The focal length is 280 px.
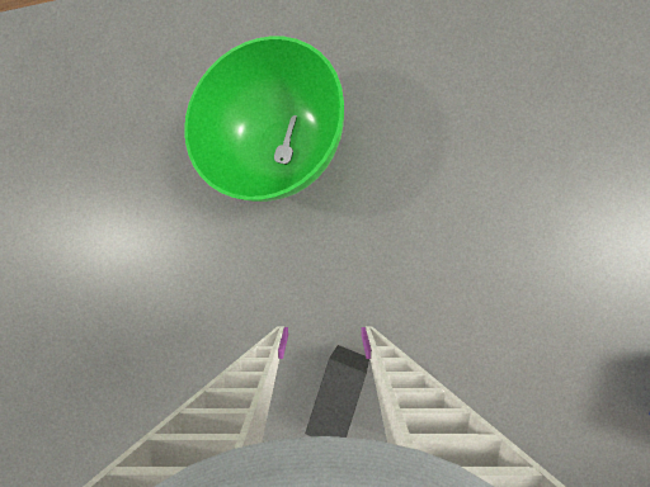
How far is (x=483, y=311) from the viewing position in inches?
9.43

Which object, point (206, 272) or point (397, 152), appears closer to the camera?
point (397, 152)

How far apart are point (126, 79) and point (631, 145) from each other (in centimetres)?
53.4

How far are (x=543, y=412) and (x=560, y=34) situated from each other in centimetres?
32.5

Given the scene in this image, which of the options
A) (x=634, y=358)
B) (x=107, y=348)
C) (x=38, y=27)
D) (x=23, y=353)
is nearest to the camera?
(x=634, y=358)

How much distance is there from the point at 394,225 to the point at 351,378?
5.46 inches

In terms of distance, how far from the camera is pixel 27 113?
15.15 inches

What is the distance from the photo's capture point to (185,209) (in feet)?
1.03

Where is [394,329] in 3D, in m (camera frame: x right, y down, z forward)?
(0.063, 0.078, 0.254)

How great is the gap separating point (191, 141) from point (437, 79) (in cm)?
23.9

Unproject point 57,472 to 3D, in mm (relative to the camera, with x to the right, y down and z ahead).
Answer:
(-304, 261, 316)

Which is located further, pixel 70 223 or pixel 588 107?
pixel 70 223

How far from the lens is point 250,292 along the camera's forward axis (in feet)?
0.94

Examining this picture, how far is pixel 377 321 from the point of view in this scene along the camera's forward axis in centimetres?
25.7

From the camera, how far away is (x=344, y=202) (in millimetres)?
275

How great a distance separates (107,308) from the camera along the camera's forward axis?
12.75 inches

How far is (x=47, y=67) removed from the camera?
1.264 feet
